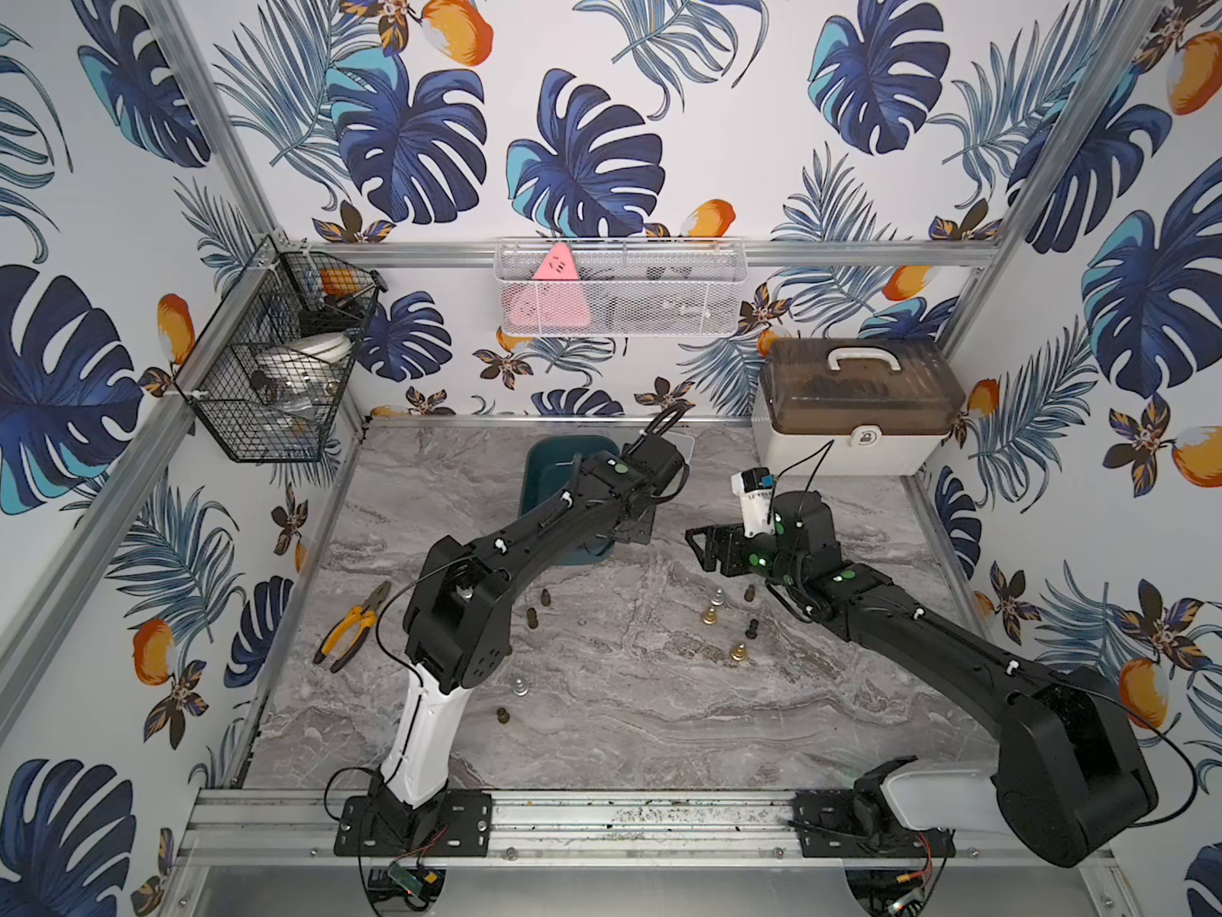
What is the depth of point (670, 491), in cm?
77.2
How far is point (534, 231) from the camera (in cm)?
94.1
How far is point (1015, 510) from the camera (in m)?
0.92
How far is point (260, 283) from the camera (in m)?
0.88
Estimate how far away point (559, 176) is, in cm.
86.9
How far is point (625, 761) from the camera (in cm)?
81.5
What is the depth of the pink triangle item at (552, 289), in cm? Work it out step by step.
Edges: (552, 248), (552, 330)
Real span ≈ 12.6 cm
Apparent span = 330 - 248 = 82 px
Focal length ≈ 570 px
Distance from the camera = focal length * real span / apparent span = 570 * 12.6 / 82 = 87.6 cm
